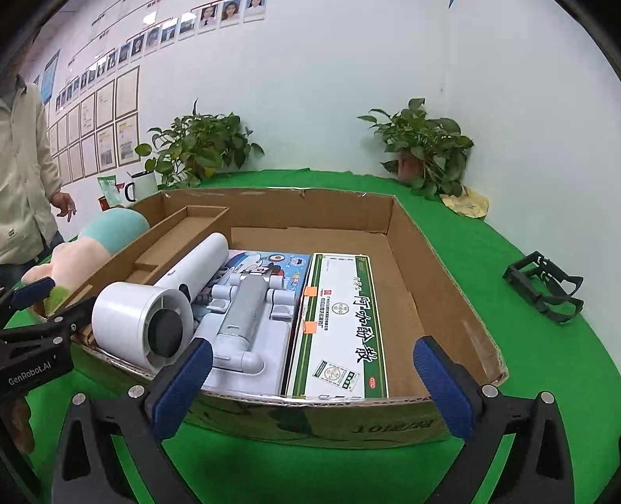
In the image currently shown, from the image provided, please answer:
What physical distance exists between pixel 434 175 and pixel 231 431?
910 mm

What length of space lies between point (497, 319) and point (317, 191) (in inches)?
13.14

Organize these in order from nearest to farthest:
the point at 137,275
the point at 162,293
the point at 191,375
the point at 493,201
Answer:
the point at 191,375 → the point at 162,293 → the point at 137,275 → the point at 493,201

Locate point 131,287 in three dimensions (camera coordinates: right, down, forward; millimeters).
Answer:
(-114, 20, 122)

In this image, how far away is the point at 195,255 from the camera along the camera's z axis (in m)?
0.201

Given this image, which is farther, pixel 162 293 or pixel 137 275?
pixel 137 275

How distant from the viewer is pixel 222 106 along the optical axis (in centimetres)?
101.1

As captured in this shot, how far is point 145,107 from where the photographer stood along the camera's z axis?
3.337 feet

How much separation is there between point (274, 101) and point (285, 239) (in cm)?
93.8

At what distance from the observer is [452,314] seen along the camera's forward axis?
6.44 inches

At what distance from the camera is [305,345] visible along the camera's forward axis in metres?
0.156

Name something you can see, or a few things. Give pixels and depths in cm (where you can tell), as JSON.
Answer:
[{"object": "open cardboard box", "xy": [441, 270], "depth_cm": 19.2}, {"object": "black wire holder", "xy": [543, 286]}, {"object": "cartoon-printed box", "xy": [272, 260], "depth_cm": 25.6}]

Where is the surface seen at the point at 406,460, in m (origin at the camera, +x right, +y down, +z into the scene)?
(0.066, 0.141, 0.108)

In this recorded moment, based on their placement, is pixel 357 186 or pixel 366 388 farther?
pixel 357 186

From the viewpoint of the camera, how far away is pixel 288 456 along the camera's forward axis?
0.379ft

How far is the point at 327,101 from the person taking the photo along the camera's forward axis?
3.158 ft

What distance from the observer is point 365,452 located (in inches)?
4.64

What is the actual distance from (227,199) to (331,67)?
0.931m
